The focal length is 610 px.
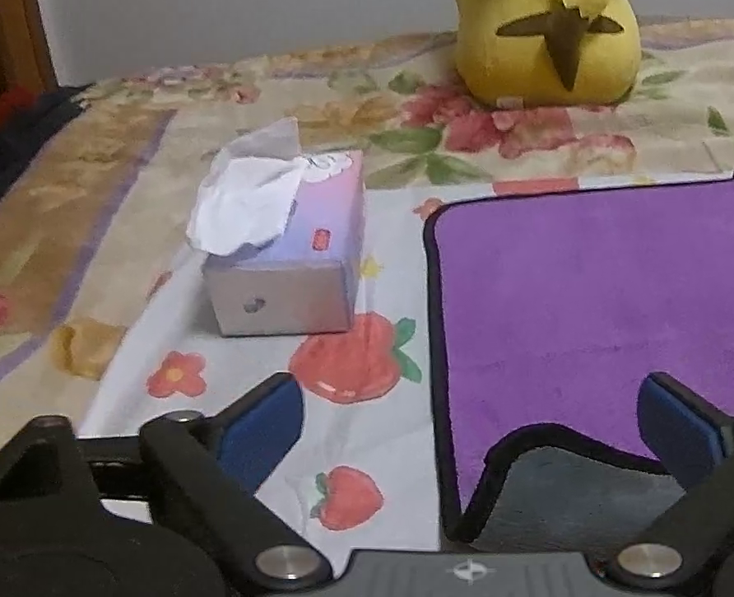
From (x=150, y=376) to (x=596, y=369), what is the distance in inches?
10.53

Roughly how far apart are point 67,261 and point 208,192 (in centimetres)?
20.4

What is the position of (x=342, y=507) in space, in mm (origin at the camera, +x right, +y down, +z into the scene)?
(-14, 100, 282)

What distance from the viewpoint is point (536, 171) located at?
1.852ft

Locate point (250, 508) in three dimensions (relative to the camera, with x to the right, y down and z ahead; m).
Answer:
(-0.016, 0.028, 0.077)

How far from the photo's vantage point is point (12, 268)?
0.492m

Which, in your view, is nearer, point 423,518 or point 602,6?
point 423,518

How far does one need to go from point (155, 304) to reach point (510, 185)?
0.999 feet

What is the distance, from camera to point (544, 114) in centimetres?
64.2

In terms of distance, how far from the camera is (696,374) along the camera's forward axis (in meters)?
0.307

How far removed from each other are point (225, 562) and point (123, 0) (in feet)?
6.106

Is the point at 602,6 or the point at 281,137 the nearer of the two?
the point at 281,137

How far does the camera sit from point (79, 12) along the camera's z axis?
1563 millimetres

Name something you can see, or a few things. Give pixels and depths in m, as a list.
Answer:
- purple towel (623,284): 0.380 m
- tissue box (282,250): 0.364 m

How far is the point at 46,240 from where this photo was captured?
1.725ft

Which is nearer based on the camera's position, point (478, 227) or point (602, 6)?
point (478, 227)

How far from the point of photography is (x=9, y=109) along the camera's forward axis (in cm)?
72.8

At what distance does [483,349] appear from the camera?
0.352 metres
